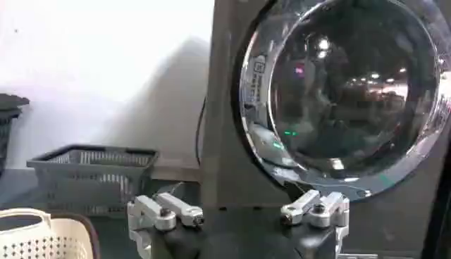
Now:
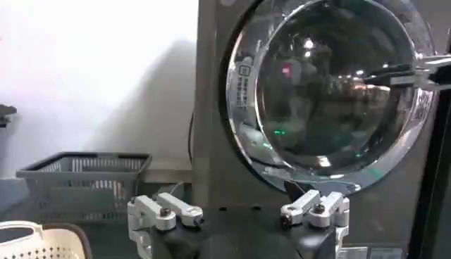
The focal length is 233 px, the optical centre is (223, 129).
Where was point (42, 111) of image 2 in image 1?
[54, 103]
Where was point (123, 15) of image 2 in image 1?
[137, 12]
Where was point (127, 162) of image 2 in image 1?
[134, 158]
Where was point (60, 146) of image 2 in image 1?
[70, 138]
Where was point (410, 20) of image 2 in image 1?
[433, 21]
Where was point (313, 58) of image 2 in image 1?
[328, 59]
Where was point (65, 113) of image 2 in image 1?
[76, 106]
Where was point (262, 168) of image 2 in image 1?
[271, 168]
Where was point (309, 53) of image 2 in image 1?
[323, 54]
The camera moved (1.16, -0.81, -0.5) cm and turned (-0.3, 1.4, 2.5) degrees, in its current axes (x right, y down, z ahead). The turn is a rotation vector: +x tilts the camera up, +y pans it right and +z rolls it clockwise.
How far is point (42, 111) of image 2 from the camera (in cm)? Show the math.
In image 1: (54, 103)
Lens distortion: small
Corrected for the turn = (54, 103) rotated by (0.3, -1.4, -2.5) degrees = (44, 109)
Disparity in x = 44 - 42 = 2 px, too small to triangulate
Depth ≈ 126.4 cm
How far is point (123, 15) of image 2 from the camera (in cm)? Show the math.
In image 1: (137, 12)
Lens distortion: small
Corrected for the turn = (137, 12) rotated by (0.3, -1.4, -2.5) degrees = (125, 13)
Disparity in x = 125 - 123 = 2 px, too small to triangulate
Depth ≈ 124.0 cm
